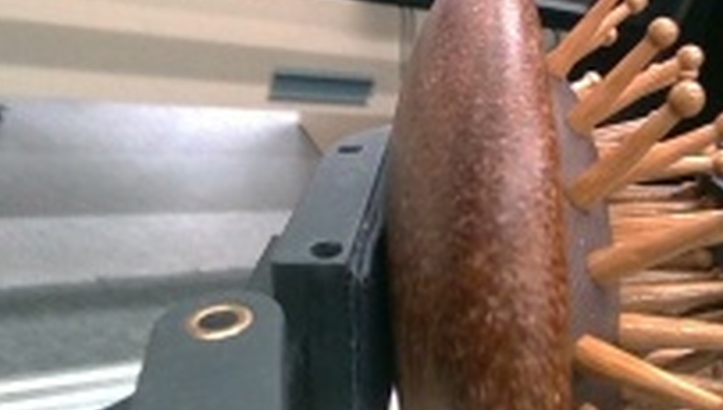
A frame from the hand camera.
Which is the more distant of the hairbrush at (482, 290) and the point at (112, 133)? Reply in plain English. Of the hairbrush at (482, 290) and the point at (112, 133), the more distant from the viewpoint is the point at (112, 133).
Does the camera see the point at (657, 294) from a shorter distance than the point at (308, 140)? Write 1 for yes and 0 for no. 1
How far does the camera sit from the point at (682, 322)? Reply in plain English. The camera depth at the point at (682, 322) is 8.6 cm.
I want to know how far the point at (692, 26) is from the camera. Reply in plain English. The z-distance from the camera to the point at (692, 26) is 128.6 cm.
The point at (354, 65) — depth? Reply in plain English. Relative to the camera, the point at (354, 65) sits at a depth of 153.0 cm.
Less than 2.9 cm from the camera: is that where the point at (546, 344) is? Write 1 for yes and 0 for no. 0
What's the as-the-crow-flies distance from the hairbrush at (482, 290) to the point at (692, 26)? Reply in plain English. The real-world distance between the hairbrush at (482, 290) and the point at (692, 26) is approximately 138.3 cm.
